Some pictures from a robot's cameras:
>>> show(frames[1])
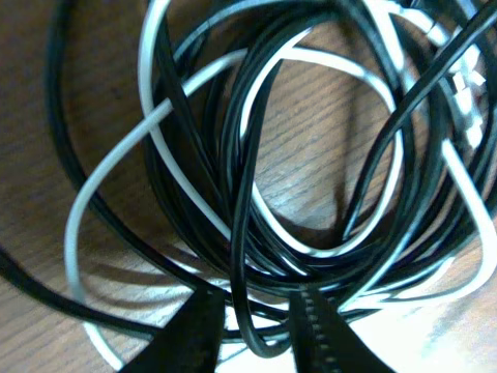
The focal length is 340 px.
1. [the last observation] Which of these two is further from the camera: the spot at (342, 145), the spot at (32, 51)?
The spot at (342, 145)
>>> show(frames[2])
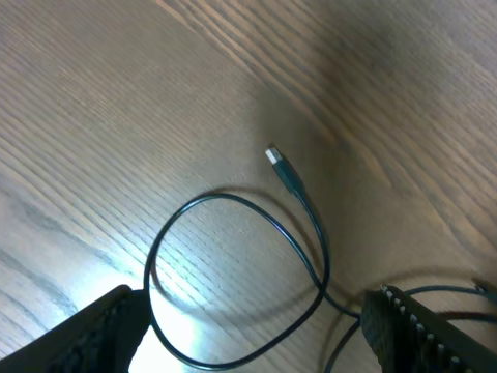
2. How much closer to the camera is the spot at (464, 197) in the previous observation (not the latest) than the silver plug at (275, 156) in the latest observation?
156 millimeters
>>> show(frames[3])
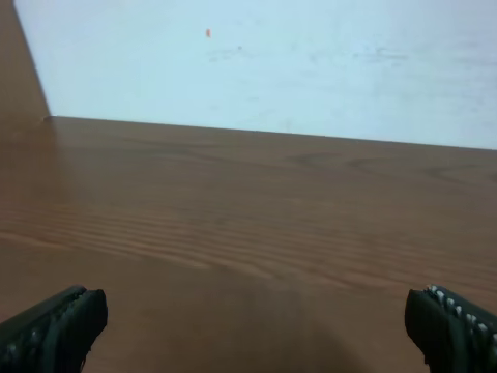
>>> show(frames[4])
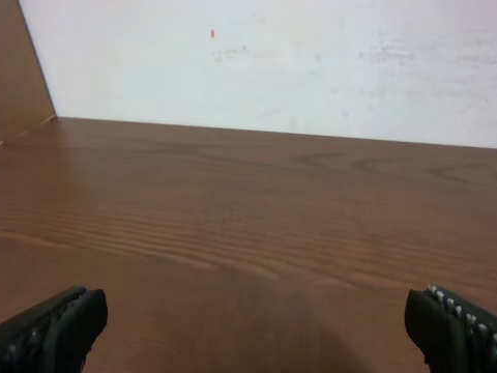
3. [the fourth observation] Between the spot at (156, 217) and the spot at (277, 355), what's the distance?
Around 223 millimeters
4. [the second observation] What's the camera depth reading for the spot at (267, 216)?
Around 278 millimeters
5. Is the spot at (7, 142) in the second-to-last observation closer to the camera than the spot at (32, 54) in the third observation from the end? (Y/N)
N
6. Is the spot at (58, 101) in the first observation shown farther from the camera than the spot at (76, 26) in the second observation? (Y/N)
N
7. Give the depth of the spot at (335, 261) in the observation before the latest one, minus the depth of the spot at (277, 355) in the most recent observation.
86 millimeters
